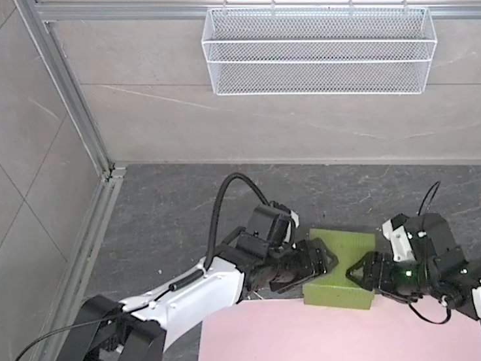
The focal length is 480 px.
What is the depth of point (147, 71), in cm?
105.7
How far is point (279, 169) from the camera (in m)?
1.213
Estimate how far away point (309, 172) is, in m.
1.212
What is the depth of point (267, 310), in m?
0.976
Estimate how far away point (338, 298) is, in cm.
87.4
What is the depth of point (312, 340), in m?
0.928
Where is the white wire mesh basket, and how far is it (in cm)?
(357, 56), 95.4 cm
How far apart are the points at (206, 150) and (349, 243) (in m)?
0.520
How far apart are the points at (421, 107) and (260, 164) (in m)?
0.427
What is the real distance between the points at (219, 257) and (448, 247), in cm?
33.4
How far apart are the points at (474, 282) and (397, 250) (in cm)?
19.2
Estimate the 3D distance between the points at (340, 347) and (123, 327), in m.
0.505
